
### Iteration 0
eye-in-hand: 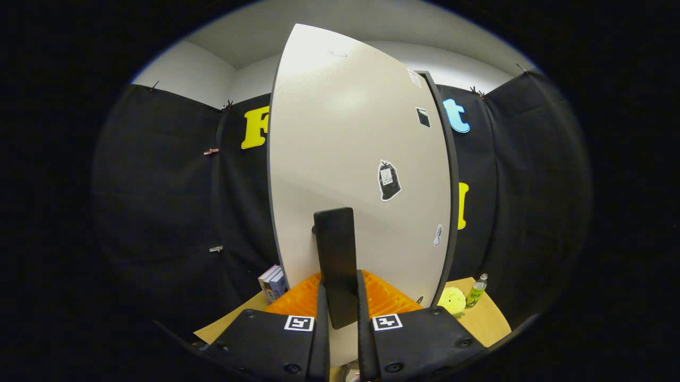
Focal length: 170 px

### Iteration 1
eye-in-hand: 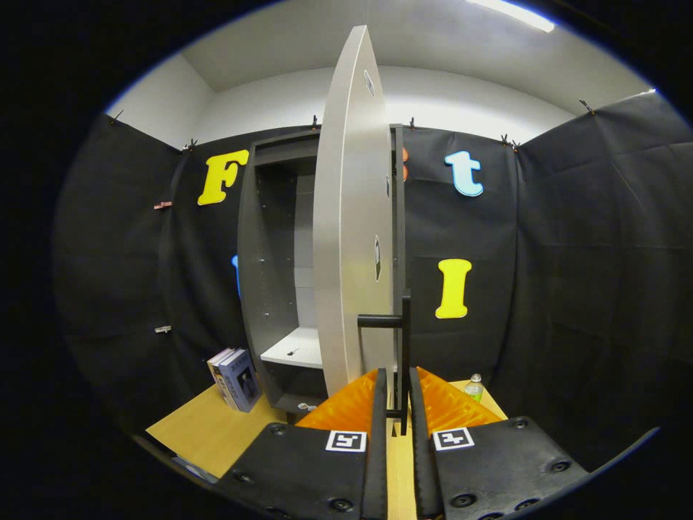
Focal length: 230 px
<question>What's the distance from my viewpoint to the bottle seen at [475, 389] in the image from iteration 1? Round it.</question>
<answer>22 inches</answer>
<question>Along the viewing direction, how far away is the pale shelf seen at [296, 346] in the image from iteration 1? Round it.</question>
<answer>25 inches</answer>
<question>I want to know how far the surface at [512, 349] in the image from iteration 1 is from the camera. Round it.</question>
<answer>36 inches</answer>
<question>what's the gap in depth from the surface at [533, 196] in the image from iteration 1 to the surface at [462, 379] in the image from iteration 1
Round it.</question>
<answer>7 inches</answer>
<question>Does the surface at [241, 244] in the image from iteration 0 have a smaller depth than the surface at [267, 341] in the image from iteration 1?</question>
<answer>No</answer>
